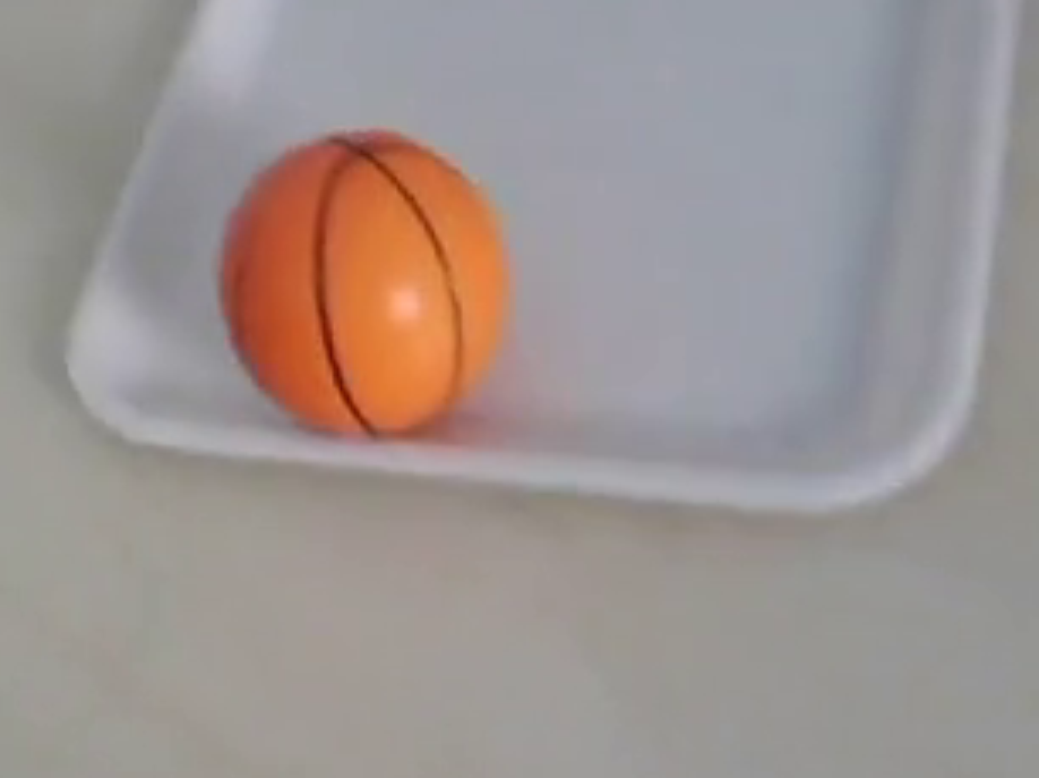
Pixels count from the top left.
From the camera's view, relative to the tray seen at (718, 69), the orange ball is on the left.
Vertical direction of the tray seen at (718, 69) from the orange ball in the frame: up
